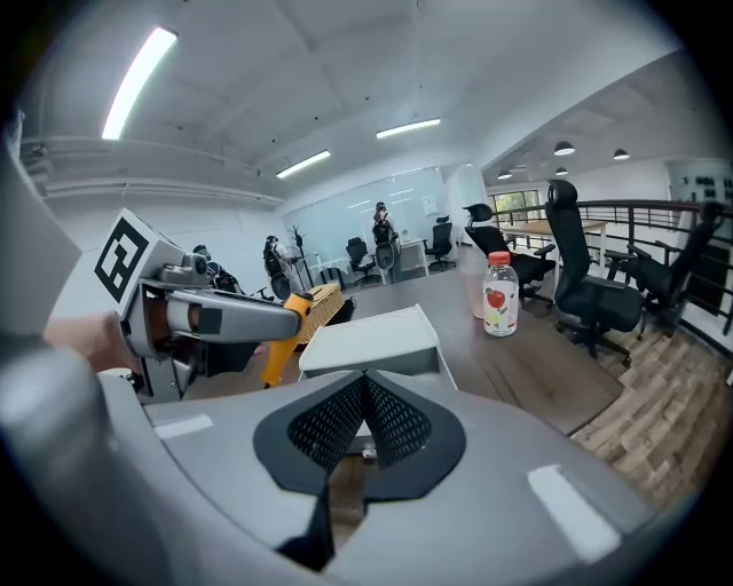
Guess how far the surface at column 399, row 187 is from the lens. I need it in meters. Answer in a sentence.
The depth is 3.67 metres.
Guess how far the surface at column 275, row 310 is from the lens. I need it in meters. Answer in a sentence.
The depth is 0.12 metres.
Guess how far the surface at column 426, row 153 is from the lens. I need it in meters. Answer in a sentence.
The depth is 3.34 metres.
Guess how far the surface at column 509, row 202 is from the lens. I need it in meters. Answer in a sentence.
The depth is 3.60 metres.
